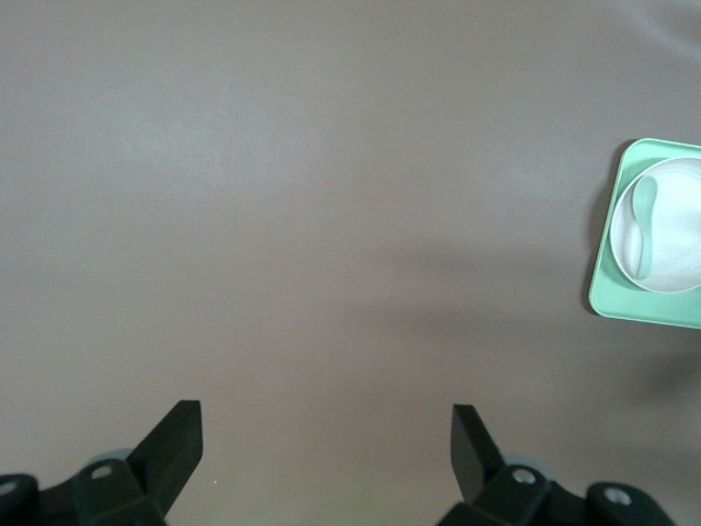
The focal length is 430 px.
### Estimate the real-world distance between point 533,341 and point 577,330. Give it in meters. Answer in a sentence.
distance from point 533,341 to point 577,330 is roughly 0.07 meters

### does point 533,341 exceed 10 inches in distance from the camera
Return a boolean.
true

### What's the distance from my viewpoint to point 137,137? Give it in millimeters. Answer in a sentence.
Point 137,137 is at a depth of 580 millimeters.

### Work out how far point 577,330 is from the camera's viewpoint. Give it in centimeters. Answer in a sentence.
The estimated depth of point 577,330 from the camera is 65 centimeters.

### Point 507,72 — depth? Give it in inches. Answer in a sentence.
Point 507,72 lies at roughly 23 inches from the camera.

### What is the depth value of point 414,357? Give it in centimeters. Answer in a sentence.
In this image, the depth of point 414,357 is roughly 65 centimeters.

